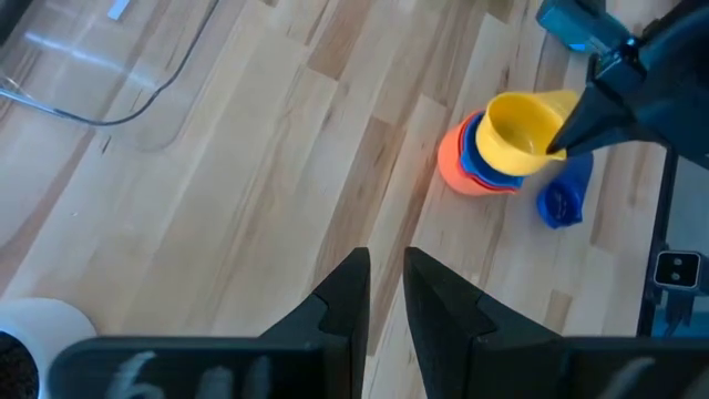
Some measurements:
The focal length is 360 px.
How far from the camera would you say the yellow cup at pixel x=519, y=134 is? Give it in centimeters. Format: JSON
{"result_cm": 32.4}
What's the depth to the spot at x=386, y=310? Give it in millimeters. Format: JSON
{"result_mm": 360}
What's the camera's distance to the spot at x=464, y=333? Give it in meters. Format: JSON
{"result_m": 0.062}
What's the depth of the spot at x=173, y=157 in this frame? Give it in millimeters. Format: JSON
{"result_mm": 327}
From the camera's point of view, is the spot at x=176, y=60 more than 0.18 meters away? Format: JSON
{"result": true}
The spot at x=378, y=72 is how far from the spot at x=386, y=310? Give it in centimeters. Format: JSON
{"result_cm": 25.4}
